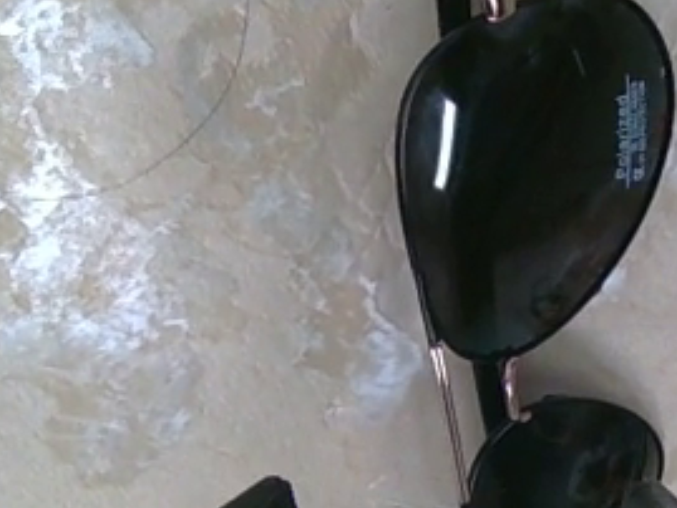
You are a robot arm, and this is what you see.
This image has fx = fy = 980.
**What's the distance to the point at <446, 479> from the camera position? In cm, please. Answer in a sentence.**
Measured from the camera, the point at <446, 479> is 21.4 cm away.

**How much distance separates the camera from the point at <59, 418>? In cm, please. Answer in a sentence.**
The point at <59, 418> sits 19.9 cm from the camera.

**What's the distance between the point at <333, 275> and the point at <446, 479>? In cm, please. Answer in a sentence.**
The point at <446, 479> lies at a distance from the point at <333, 275> of about 5.8 cm.

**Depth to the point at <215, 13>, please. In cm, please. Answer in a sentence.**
The scene depth at the point at <215, 13> is 16.4 cm.

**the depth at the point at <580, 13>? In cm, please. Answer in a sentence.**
Looking through the camera, the point at <580, 13> is about 15.1 cm away.

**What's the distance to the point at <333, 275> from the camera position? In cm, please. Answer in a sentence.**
The point at <333, 275> sits 18.8 cm from the camera.

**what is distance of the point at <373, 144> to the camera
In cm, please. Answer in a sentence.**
The z-distance from the camera to the point at <373, 144> is 17.6 cm.

